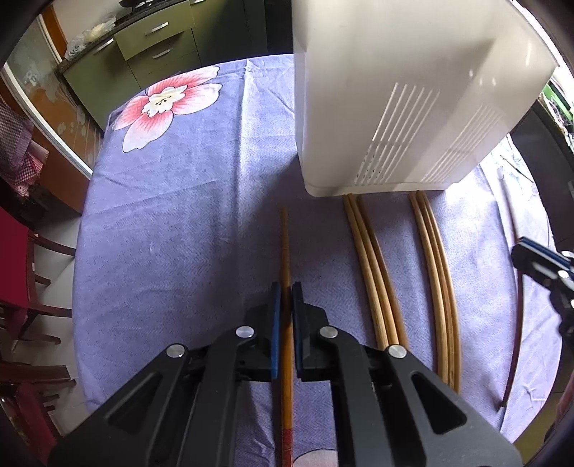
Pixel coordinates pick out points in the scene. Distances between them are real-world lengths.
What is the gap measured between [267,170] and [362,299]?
113 millimetres

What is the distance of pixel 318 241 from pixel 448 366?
0.454ft

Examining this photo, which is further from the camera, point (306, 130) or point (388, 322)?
point (388, 322)

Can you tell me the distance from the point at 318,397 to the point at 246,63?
35.7cm

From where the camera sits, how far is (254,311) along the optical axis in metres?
0.10

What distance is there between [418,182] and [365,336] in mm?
113

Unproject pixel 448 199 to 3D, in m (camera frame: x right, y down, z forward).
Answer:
(0.142, -0.031, 0.152)

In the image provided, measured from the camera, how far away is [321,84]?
0.07 metres

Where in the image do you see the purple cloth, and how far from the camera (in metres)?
(172, 215), 0.151 metres

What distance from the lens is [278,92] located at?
197mm

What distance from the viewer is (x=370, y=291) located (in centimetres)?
12.7

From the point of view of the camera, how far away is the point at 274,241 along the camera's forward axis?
0.14 meters

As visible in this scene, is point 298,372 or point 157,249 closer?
point 298,372

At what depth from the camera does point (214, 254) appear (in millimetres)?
140

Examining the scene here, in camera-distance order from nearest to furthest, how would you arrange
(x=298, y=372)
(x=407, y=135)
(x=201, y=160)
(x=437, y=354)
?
1. (x=298, y=372)
2. (x=407, y=135)
3. (x=437, y=354)
4. (x=201, y=160)

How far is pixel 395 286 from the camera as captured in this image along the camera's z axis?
13.1 centimetres

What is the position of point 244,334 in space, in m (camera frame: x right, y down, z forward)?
(-0.016, 0.038, 0.077)

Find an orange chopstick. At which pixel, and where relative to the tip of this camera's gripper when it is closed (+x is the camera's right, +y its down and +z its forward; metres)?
(285, 244), offset (0.000, -0.029, 0.010)

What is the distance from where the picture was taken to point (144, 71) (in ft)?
3.09
